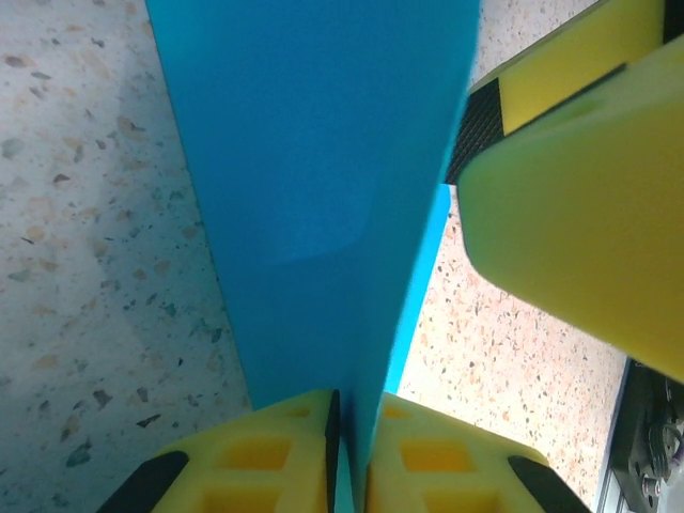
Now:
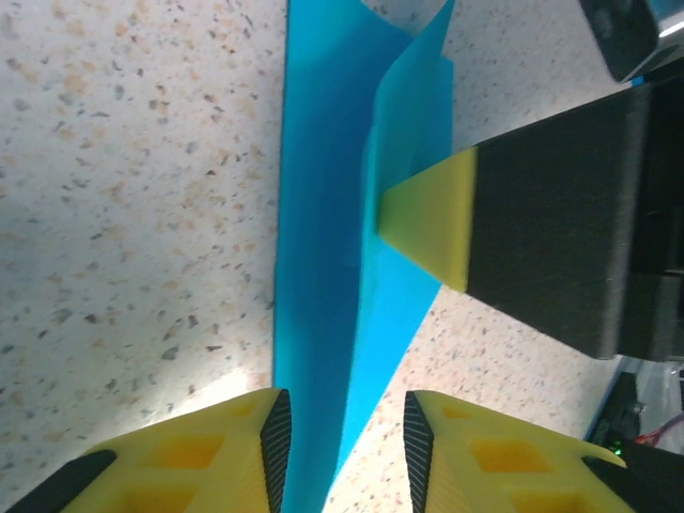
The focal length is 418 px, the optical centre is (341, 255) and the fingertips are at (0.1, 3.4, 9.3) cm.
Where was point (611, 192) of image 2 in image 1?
out of view
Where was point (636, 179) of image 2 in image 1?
out of view
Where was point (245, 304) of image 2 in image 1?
[180, 344]
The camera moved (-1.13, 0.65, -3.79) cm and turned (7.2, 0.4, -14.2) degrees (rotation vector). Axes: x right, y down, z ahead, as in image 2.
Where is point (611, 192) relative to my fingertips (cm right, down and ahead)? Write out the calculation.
In image 1: out of view, so can't triangulate
Depth by eye ≈ 8.2 cm
Right of the camera = (x − centre x) × depth / focal length = (611 − 341) × 8.2 / 418 = 5.3 cm
Down from the camera = (y − centre y) × depth / focal length = (192 − 255) × 8.2 / 418 = -1.2 cm
Offset = (right, down, depth) − fingertips = (5.3, -1.2, 8.2) − (0.1, 3.4, 9.3) = (5.2, -4.6, -1.1) cm
Would the fingertips close on that exact spot? no
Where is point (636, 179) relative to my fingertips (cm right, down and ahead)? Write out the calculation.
In image 1: out of view, so can't triangulate
Depth by eye ≈ 8.1 cm
Right of the camera = (x − centre x) × depth / focal length = (636 − 341) × 8.1 / 418 = 5.7 cm
Down from the camera = (y − centre y) × depth / focal length = (179 − 255) × 8.1 / 418 = -1.5 cm
Offset = (right, down, depth) − fingertips = (5.7, -1.5, 8.1) − (0.1, 3.4, 9.3) = (5.6, -4.9, -1.2) cm
Would the fingertips close on that exact spot? no
